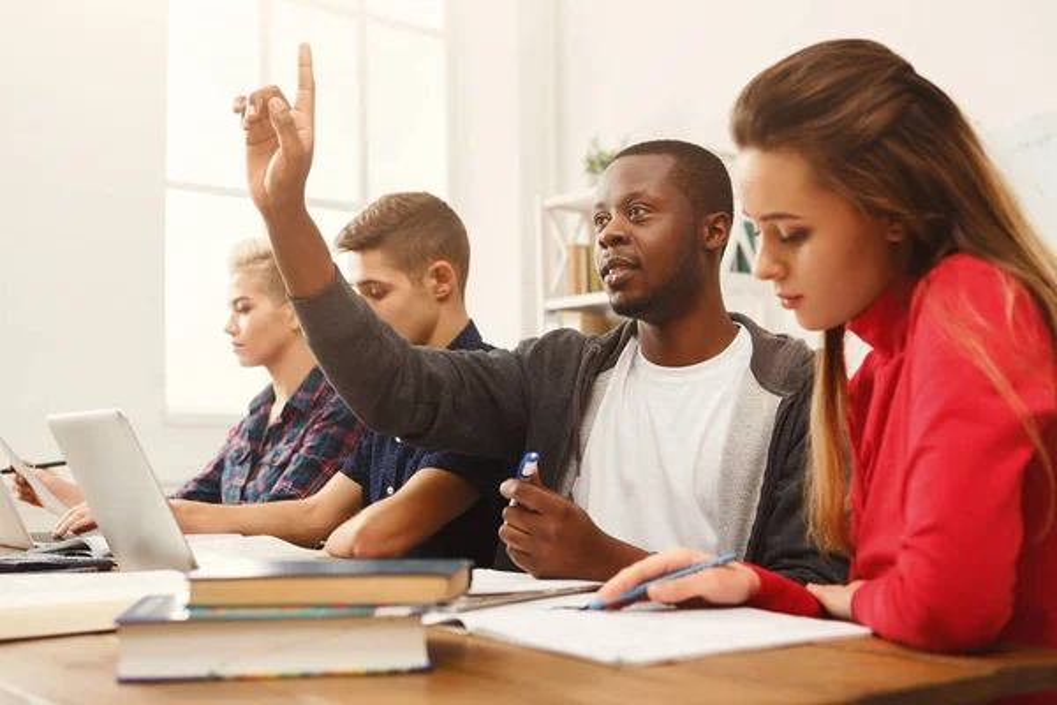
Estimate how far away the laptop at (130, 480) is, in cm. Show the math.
Edges: (80, 412), (155, 570)
True size: about 19.6 cm
Size in the image = sqrt((155 - 80)^2 + (570 - 412)^2) = 175 px
Focal length: about 1130 px
Distance = focal length * true size / size in the image = 1130 * 19.6 / 175 = 126.6 cm
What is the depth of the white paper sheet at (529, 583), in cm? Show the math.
Edges: (470, 582), (600, 582)
True size: about 13.0 cm
Size in the image = 600 - 470 = 130 px
Distance = focal length * true size / size in the image = 1130 * 13.0 / 130 = 113.0 cm
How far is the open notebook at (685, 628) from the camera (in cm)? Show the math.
Edges: (470, 611), (864, 636)
True size: about 29.6 cm
Size in the image = sqrt((864 - 470)^2 + (636 - 611)^2) = 395 px
Distance = focal length * true size / size in the image = 1130 * 29.6 / 395 = 84.7 cm
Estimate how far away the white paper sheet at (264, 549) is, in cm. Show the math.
Edges: (190, 549), (320, 550)
True size: about 18.5 cm
Size in the image = sqrt((320 - 190)^2 + (550 - 549)^2) = 130 px
Distance = focal length * true size / size in the image = 1130 * 18.5 / 130 = 160.8 cm
